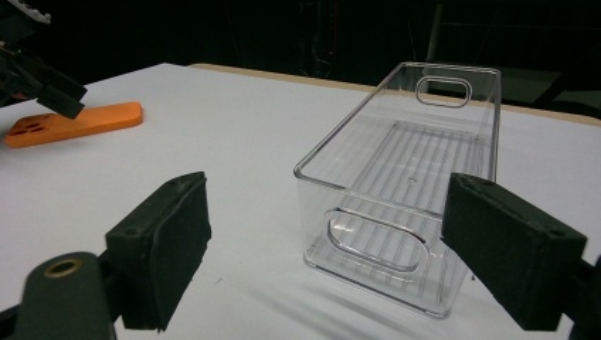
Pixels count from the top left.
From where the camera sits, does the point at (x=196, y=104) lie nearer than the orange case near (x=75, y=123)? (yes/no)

No.

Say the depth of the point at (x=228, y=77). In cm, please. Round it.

Estimated at 58 centimetres.

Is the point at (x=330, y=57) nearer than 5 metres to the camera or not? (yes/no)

Yes.

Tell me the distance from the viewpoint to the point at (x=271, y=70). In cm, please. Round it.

That's 171 centimetres.

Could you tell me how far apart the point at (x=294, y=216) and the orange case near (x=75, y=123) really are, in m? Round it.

Looks like 0.33 metres.

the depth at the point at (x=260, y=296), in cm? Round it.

Around 19 centimetres.

